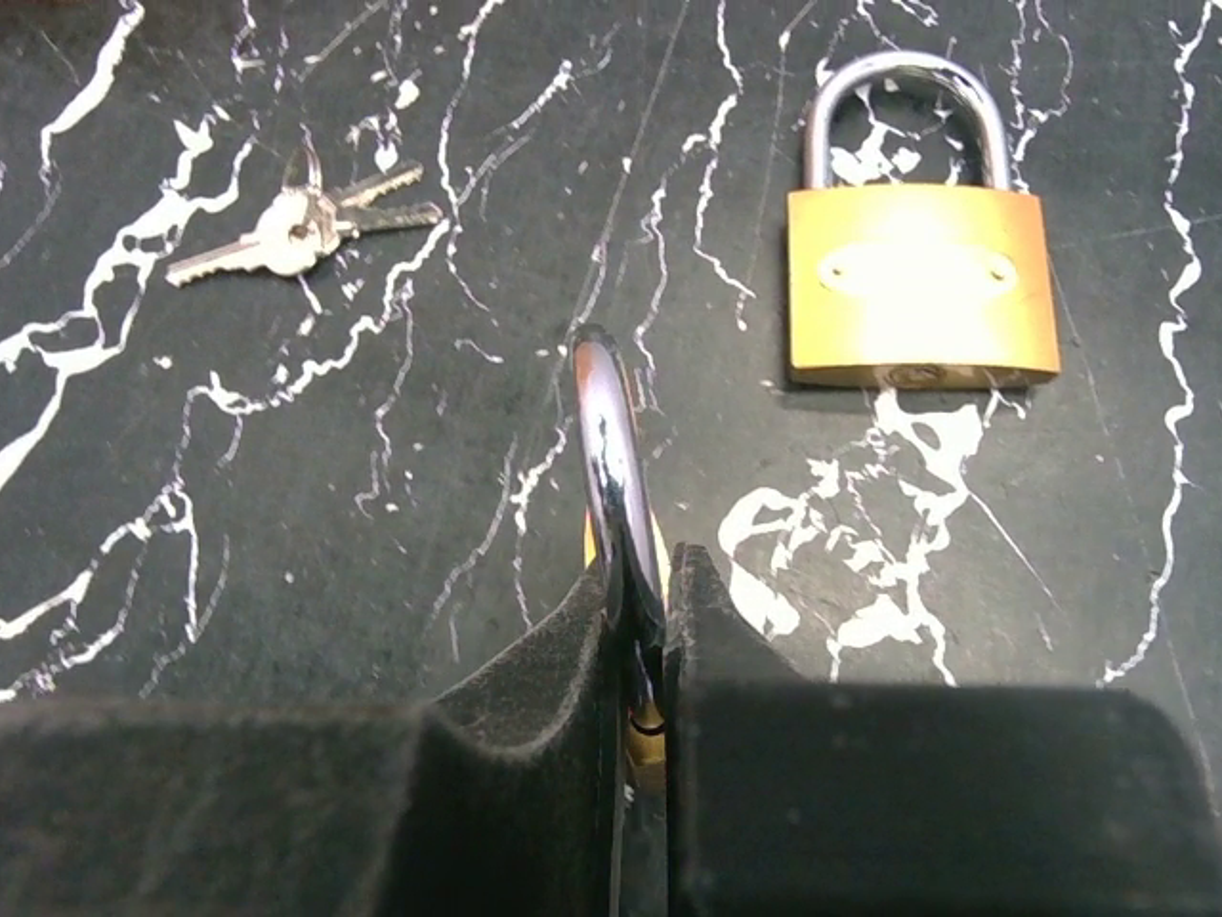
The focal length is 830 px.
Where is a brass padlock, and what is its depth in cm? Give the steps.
Position in the image: (923, 300)
Edge pixels: (789, 221), (1041, 217)
Span in pixels = sqrt((1041 - 789)^2 + (221 - 217)^2) = 252 px
Real span ≈ 6.5 cm
Distance from the camera = focal length * real span / span in pixels = 830 * 6.5 / 252 = 21.4 cm
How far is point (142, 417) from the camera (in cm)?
21.5
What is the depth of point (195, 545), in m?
0.21
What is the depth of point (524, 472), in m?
0.21
